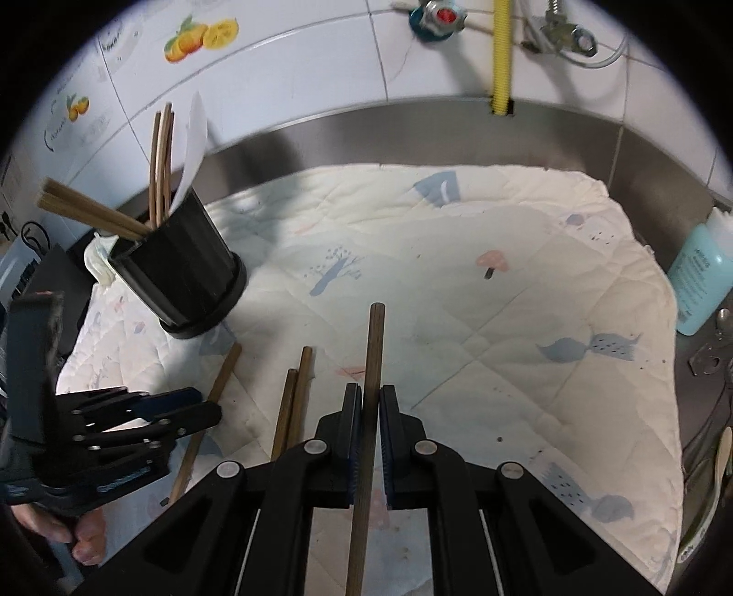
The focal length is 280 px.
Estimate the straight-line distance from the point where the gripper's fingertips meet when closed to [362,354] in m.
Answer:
0.065

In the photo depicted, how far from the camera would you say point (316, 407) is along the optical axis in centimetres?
17.5

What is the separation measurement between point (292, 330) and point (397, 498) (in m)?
0.170

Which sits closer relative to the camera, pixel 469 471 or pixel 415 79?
pixel 469 471

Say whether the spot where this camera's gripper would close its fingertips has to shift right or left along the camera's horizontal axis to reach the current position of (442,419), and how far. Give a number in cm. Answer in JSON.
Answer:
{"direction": "right", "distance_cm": 4.3}

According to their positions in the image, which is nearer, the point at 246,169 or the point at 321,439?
the point at 321,439

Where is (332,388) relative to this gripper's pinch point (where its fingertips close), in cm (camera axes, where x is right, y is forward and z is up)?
(-2.5, 5.2, -1.1)

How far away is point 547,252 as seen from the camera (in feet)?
0.674

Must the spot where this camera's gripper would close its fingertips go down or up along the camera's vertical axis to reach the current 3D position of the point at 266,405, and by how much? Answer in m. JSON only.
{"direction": "down", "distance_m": 0.026}

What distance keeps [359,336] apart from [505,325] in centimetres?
10.6

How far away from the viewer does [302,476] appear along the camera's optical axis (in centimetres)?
6.6

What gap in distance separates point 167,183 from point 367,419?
28.4 cm

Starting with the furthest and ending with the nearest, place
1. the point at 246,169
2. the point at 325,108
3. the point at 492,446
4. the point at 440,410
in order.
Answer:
the point at 246,169, the point at 325,108, the point at 440,410, the point at 492,446

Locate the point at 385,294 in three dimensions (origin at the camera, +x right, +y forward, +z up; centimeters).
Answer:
(1.4, 21.9, 1.7)

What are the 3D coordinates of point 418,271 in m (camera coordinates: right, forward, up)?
(0.042, 0.226, 0.037)

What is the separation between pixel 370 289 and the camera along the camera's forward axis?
22.5 centimetres

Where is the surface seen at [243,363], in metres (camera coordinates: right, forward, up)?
(-0.100, 0.207, -0.037)

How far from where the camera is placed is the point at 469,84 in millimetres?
211

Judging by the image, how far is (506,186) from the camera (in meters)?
0.247

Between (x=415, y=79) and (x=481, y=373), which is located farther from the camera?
(x=415, y=79)

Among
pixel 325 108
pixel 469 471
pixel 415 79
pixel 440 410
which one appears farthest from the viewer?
pixel 325 108

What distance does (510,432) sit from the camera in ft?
0.458

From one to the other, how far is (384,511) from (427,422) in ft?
0.194

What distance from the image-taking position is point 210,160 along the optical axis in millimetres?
260

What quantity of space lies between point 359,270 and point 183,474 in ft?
0.733

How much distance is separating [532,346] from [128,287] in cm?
53.2

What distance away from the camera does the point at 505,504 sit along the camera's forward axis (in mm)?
54
